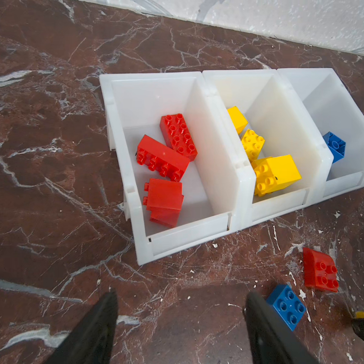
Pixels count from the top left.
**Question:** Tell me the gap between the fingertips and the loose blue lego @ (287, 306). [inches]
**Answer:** 7.8

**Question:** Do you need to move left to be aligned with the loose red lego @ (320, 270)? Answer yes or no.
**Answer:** no

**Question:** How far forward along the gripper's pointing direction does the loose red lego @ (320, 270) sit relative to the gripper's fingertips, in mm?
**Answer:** 128

